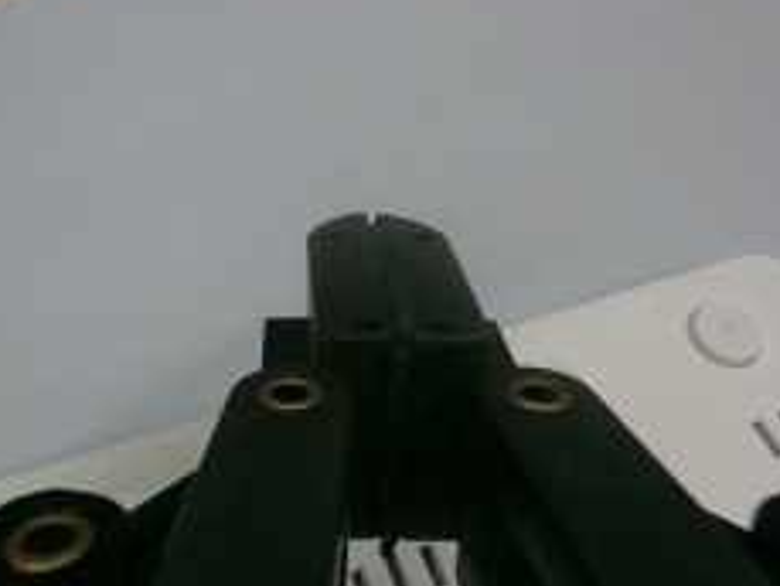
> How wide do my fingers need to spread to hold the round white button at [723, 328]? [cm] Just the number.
1.6
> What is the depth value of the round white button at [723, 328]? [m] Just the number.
0.154
